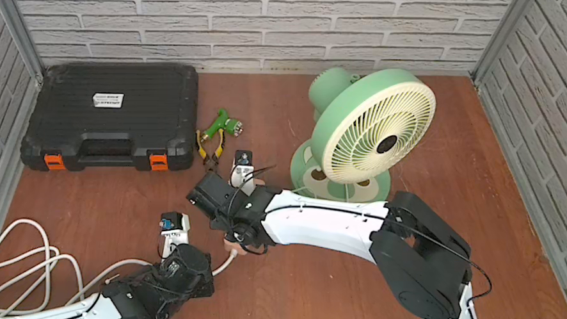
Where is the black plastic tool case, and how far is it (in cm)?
(90, 115), 106.2 cm
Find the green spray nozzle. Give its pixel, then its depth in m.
(223, 120), 1.094 m
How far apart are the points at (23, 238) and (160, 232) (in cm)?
35.5
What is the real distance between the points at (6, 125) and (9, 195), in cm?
19.1
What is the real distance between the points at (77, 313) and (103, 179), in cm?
48.5
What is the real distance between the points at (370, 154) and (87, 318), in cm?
51.1
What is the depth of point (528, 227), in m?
0.958
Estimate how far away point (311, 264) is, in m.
0.909
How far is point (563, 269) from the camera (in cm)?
95.1
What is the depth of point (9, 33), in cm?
112.3
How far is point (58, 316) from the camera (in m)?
0.542
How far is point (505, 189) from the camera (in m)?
1.018
